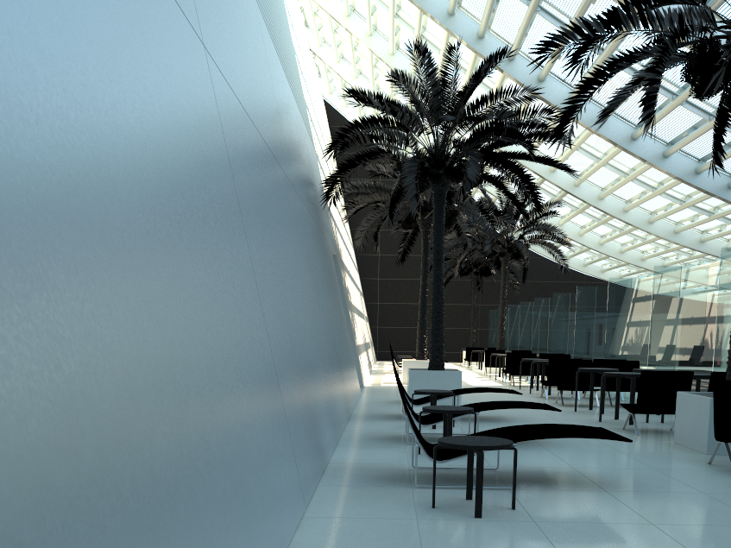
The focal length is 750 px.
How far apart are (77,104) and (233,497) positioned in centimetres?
172

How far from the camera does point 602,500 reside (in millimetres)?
5743

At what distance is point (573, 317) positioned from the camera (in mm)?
21950

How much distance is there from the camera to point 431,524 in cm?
489

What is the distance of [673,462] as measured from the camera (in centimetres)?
763

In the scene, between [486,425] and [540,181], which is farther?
[540,181]

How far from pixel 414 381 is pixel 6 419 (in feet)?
41.7

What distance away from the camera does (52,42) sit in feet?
8.30

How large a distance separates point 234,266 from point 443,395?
24.3 feet

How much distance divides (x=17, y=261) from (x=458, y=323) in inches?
1491

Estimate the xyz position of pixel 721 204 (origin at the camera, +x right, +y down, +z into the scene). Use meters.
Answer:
(10.69, -2.02, 23.39)

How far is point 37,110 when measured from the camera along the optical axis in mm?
2256

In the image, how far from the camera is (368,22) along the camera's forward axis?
26.4 meters

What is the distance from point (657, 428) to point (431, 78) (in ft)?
23.5

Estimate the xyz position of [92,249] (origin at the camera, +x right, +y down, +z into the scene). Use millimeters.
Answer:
(-837, -69, 2388)

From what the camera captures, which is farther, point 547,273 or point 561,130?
point 547,273

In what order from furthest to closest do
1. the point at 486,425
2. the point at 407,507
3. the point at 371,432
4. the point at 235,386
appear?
the point at 486,425, the point at 371,432, the point at 407,507, the point at 235,386

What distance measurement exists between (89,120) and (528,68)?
19.6m

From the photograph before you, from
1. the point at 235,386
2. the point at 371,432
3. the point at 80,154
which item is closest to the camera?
the point at 80,154

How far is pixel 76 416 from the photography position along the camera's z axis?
6.35ft

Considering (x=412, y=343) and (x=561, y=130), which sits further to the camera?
(x=412, y=343)

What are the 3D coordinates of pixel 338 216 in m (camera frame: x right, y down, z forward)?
(-0.90, -1.88, 26.42)

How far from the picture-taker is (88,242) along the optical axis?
7.77 ft
